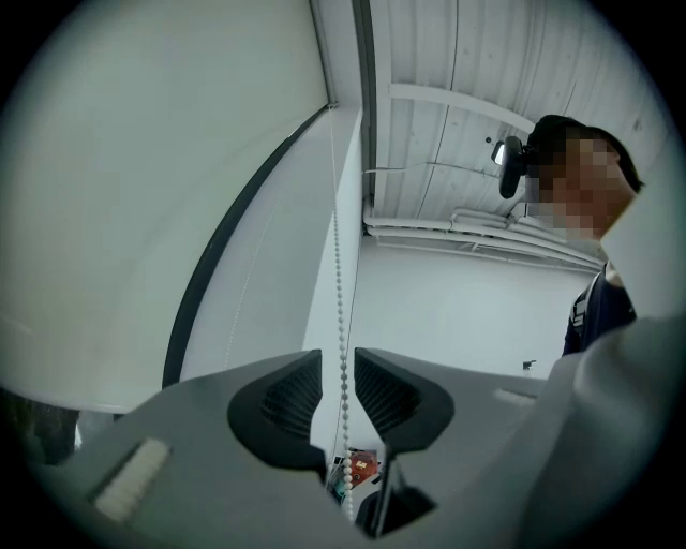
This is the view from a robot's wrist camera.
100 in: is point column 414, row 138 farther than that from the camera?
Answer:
no
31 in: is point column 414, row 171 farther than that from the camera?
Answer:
yes
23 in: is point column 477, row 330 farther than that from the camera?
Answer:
yes
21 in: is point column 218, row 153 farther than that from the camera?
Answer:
no
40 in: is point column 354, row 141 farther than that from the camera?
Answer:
no
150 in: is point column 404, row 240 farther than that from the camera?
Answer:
no
